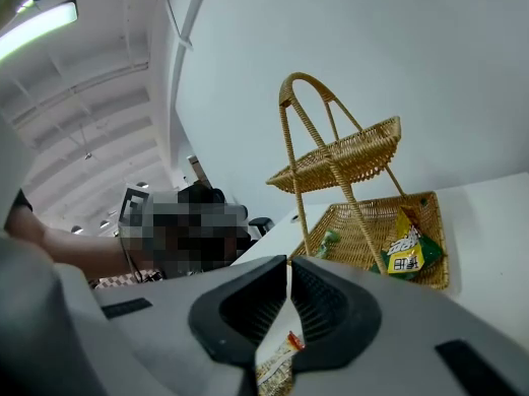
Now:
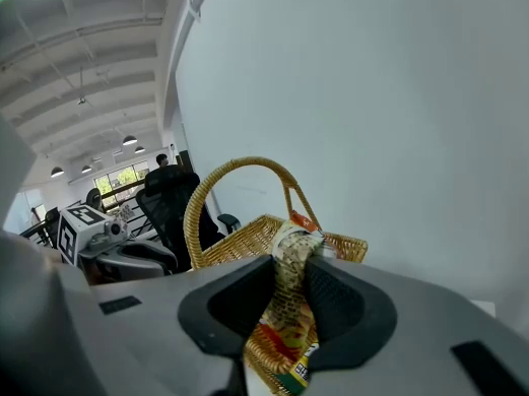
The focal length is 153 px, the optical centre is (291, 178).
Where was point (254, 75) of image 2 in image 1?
[260, 73]
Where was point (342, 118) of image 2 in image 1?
[342, 75]
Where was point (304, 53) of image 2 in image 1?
[299, 42]
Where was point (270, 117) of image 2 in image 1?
hidden
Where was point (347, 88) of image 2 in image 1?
[339, 54]
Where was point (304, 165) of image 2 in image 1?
[323, 125]
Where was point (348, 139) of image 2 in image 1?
[352, 88]
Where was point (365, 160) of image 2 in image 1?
[370, 98]
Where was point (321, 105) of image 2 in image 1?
[323, 73]
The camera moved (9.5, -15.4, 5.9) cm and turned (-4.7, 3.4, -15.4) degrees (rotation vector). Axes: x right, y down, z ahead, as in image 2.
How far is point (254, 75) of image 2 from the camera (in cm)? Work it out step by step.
In image 1: (260, 73)
Lens distortion: too large to triangulate
Depth: about 46.1 cm
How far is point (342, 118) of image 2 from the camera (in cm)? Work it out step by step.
In image 1: (342, 75)
Lens distortion: too large to triangulate
Depth: about 31.7 cm
